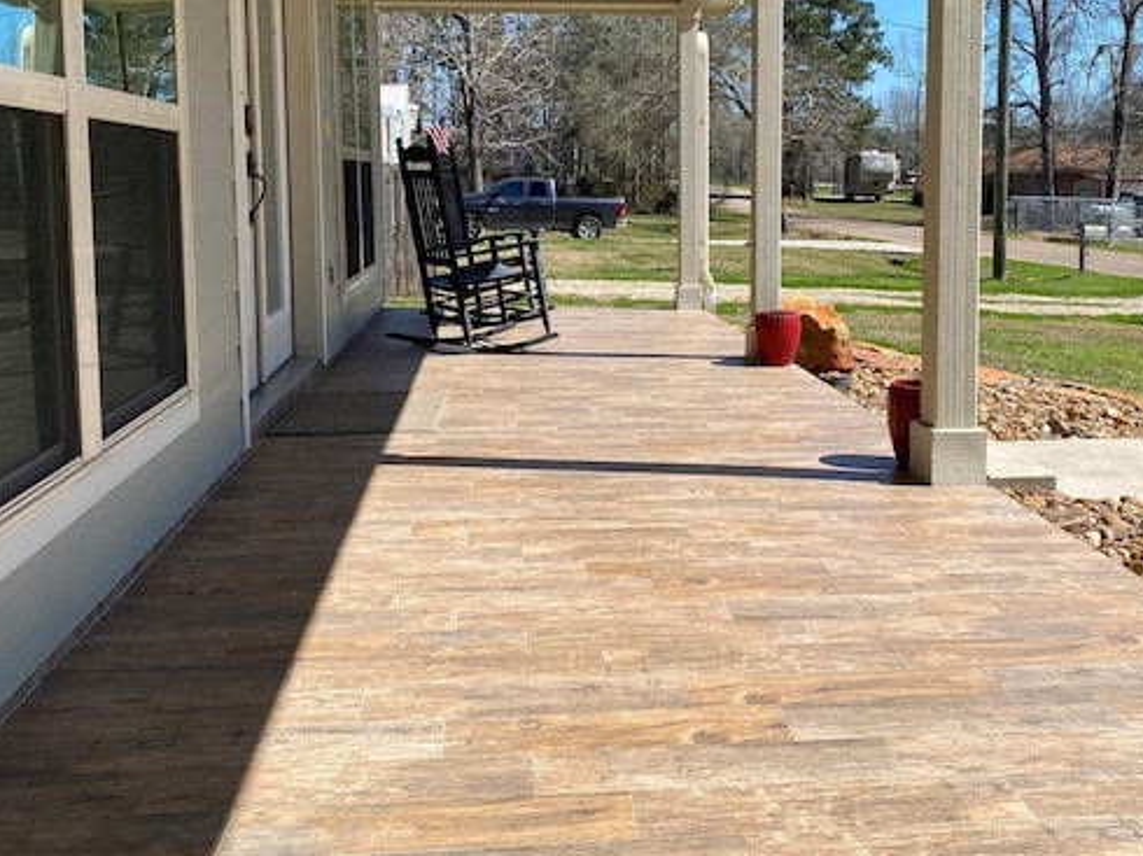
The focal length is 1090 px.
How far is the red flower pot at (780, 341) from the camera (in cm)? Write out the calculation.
Edges: (777, 309), (777, 366)
Physical size ≈ 29.3 cm
Size in the image = 366 - 309 = 57 px
Depth = focal length * physical size / size in the image = 1090 * 29.3 / 57 = 560.3 cm
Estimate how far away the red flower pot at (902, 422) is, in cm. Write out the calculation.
Edges: (904, 378), (901, 470)
Physical size ≈ 30.9 cm
Size in the image = sqrt((904 - 901)^2 + (470 - 378)^2) = 92 px
Depth = focal length * physical size / size in the image = 1090 * 30.9 / 92 = 366.1 cm
